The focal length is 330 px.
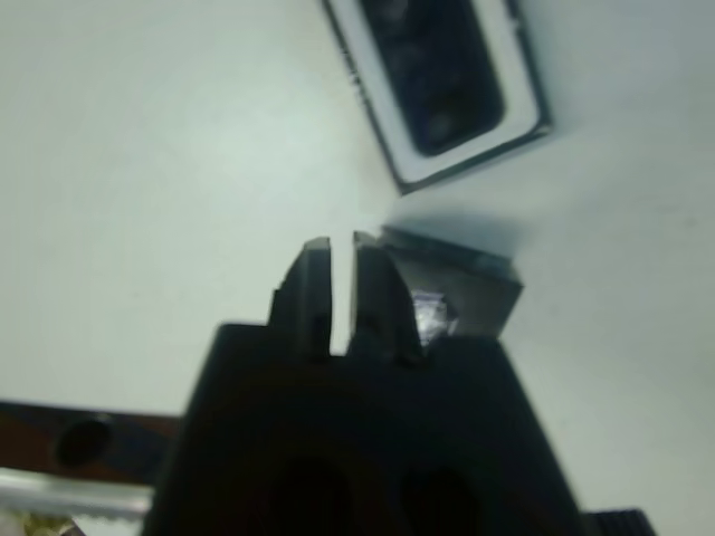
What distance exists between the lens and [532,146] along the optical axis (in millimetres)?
115

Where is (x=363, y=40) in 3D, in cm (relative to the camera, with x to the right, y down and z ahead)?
(0.8, -7.3, 10.4)

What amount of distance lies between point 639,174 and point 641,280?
39 mm

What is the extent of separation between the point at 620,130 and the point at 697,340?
0.278ft

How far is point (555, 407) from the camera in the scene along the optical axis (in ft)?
0.48

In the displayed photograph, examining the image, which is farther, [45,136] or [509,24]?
[45,136]

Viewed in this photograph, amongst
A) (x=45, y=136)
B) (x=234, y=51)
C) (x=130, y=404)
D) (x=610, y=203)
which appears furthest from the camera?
(x=130, y=404)

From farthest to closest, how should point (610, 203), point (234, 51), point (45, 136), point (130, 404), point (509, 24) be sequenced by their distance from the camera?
1. point (130, 404)
2. point (45, 136)
3. point (234, 51)
4. point (610, 203)
5. point (509, 24)

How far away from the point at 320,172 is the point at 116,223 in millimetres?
133

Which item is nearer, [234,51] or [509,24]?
[509,24]

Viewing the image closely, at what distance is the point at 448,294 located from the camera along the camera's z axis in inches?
4.56

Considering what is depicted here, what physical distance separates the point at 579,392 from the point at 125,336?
0.27m

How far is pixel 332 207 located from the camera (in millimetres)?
147

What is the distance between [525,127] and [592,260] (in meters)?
0.06

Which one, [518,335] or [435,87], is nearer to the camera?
[435,87]

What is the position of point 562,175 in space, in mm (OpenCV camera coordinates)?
(79, -33, 115)

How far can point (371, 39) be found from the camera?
0.10m

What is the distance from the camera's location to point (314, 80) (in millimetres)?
130

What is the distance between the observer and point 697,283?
0.370ft

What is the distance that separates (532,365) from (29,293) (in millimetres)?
341

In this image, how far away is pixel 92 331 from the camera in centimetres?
24.3

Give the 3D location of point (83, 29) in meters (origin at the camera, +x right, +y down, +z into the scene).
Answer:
(-0.123, -0.116, 0.154)

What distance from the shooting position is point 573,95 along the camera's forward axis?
10.6cm
